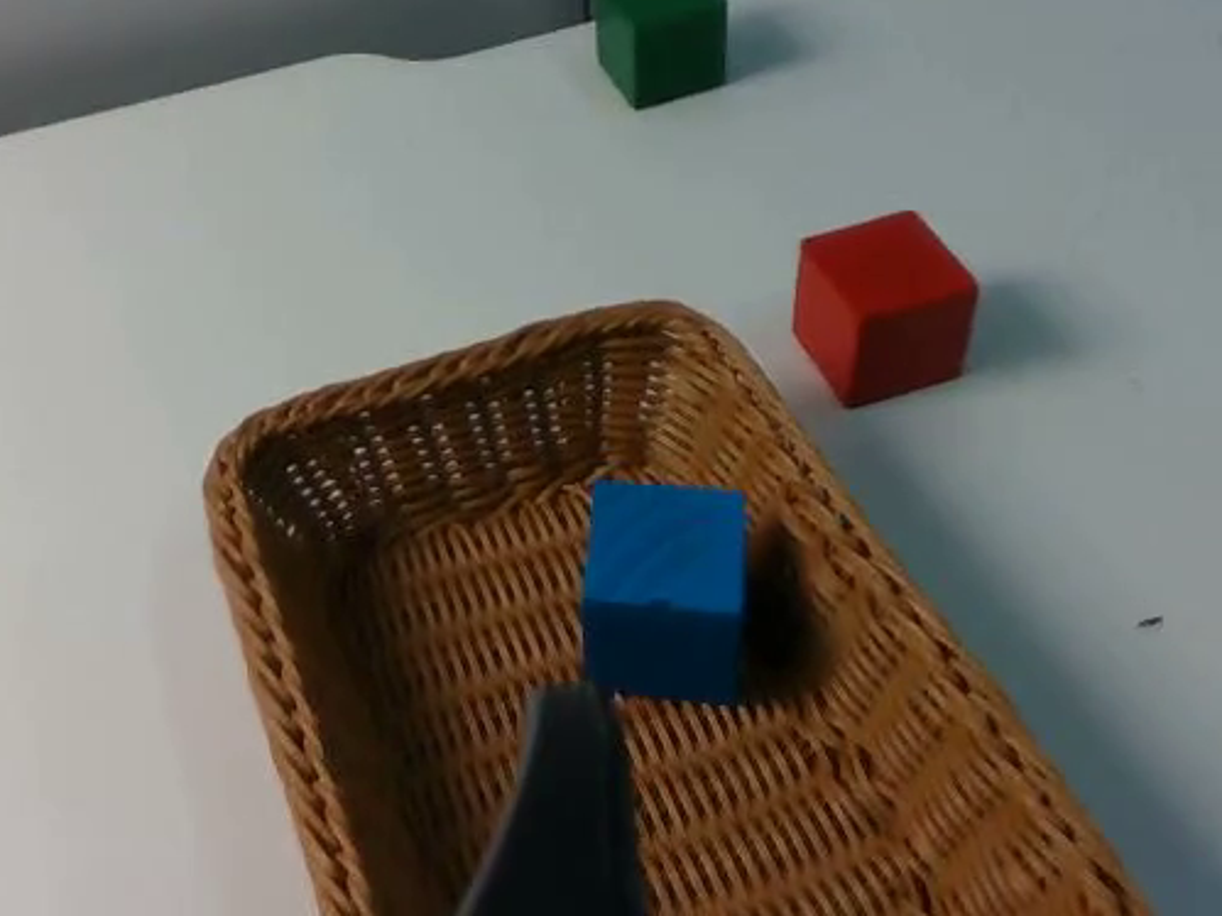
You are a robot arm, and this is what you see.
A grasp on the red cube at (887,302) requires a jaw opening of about 7cm.
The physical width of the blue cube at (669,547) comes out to 5cm.
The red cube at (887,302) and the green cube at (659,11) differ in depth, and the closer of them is the red cube.
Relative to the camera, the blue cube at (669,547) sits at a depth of 48cm.
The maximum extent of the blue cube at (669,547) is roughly 7cm.
